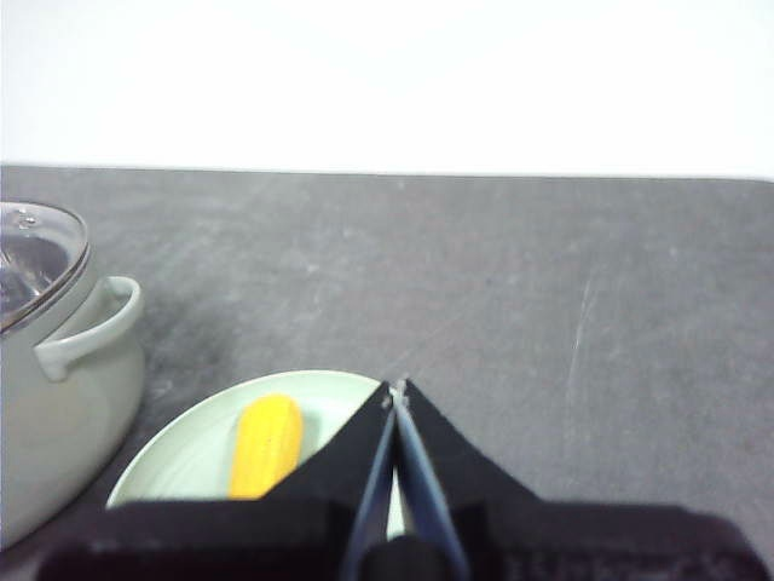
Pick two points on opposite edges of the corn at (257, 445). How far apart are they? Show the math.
Actual size ~ 4.1 cm
Endpoints: (234, 442), (300, 451)
Size in pixels = sqrt((300 - 234)**2 + (451 - 442)**2) = 67 px
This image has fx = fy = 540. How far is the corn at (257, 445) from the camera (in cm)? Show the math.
Distance = focal length * actual size / size in pixels = 540 * 4.1 / 67 = 33.0 cm
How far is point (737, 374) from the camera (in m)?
0.415
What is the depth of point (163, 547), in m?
0.052
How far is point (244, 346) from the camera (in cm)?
47.7
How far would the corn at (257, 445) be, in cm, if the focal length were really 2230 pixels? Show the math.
Distance = focal length * actual size / size in pixels = 2230 * 4.1 / 67 = 136.5 cm
